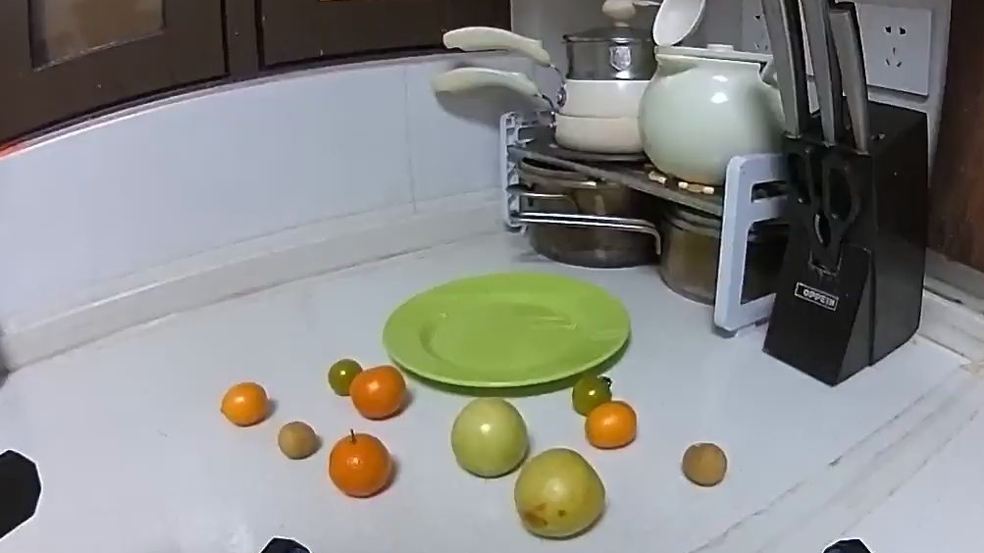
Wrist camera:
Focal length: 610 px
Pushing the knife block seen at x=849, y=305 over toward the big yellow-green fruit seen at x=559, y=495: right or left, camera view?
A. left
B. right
A
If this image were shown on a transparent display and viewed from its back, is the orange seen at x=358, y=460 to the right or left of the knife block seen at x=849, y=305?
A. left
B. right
B
